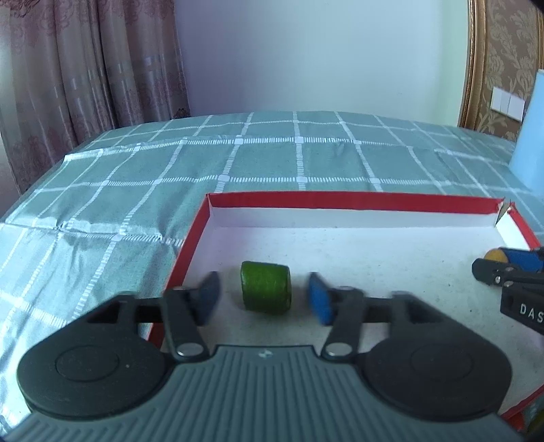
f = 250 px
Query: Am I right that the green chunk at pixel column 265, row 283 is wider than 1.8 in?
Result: no
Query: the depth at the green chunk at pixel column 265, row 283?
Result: The estimated depth of the green chunk at pixel column 265, row 283 from the camera is 147 mm.
